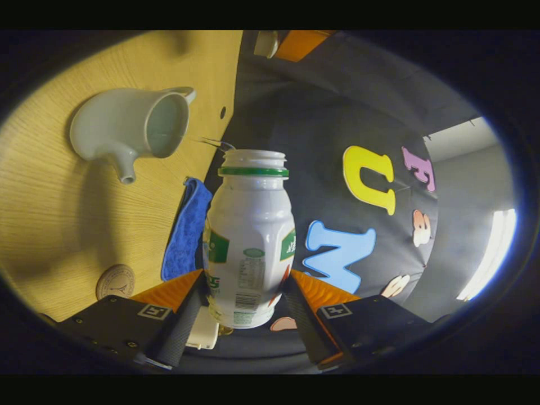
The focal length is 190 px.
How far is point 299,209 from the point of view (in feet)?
1.916

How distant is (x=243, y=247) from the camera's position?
96mm

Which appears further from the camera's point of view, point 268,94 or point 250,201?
point 268,94

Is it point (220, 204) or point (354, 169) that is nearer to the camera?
point (220, 204)

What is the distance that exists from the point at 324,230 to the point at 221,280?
1.681 feet

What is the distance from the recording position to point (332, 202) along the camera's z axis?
598mm

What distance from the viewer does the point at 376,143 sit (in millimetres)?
745

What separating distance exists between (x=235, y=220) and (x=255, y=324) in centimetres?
10.1

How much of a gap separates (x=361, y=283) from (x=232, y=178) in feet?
2.240

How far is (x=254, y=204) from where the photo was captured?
0.098m

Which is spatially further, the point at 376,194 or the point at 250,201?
the point at 376,194

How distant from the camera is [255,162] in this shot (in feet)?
0.320

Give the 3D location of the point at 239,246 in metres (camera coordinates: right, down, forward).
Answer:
(-0.016, 0.027, 0.096)

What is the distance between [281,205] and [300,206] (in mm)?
491

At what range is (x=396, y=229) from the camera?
2.005 feet

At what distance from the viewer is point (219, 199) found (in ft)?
0.334

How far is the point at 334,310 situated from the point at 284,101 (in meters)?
0.943

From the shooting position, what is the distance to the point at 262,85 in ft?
2.507

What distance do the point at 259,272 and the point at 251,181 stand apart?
0.192 ft

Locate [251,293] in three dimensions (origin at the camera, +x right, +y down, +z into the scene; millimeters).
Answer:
(-10, 66, 105)

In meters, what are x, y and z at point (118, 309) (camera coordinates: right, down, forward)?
(-0.070, 0.057, 0.050)
